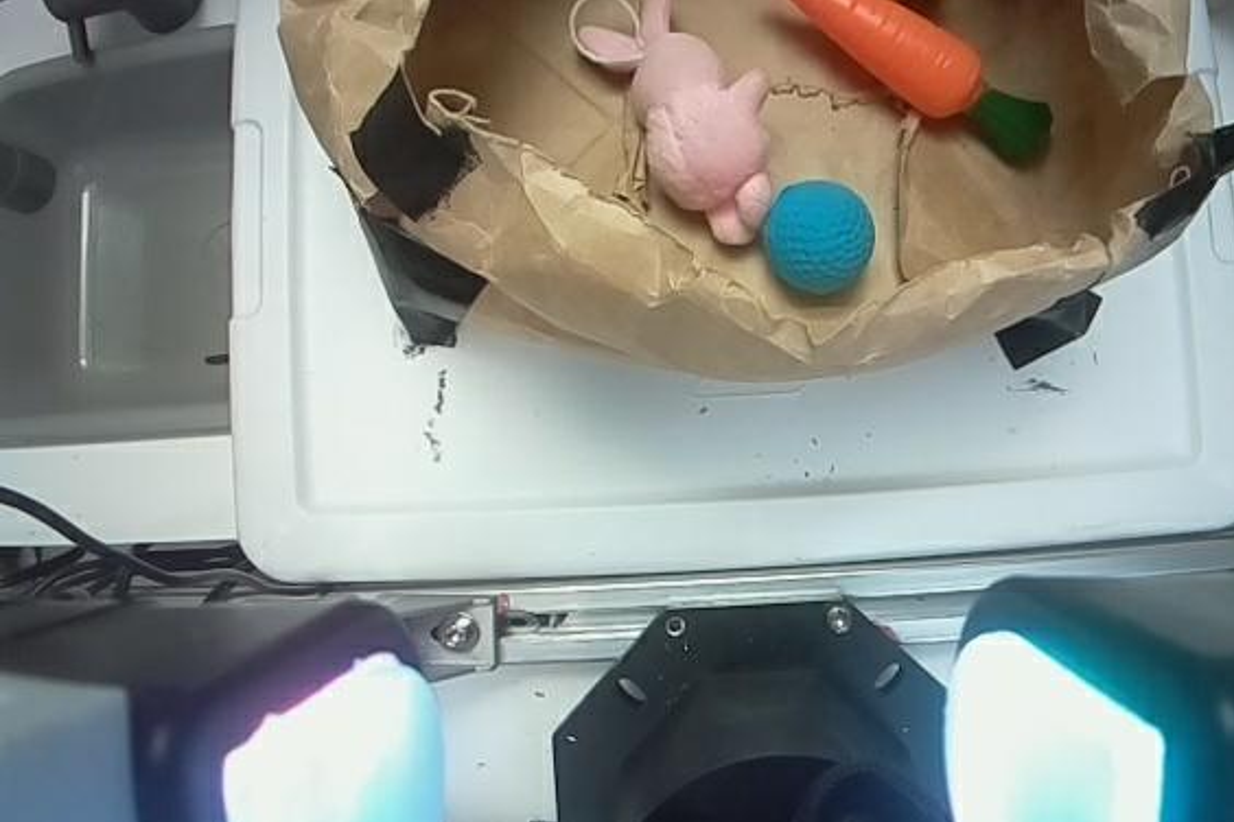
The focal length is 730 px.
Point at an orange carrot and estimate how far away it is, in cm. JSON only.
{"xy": [906, 53], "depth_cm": 26.3}
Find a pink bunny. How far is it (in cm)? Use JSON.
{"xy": [707, 141], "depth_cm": 25.4}
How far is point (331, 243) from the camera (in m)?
0.294
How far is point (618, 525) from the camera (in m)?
0.283
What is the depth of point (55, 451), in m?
0.296
